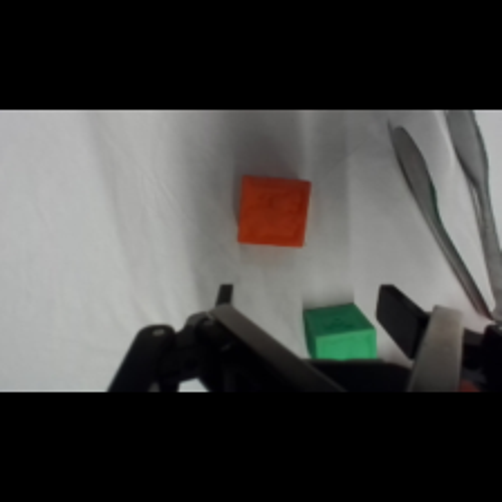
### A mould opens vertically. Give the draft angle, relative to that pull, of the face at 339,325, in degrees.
Around 3°.

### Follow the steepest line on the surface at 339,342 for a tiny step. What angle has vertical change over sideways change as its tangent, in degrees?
Around 2°.

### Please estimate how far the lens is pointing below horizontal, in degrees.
Around 77°.

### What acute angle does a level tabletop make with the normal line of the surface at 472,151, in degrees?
Around 88°.

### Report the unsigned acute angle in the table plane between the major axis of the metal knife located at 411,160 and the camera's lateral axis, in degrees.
Around 59°.

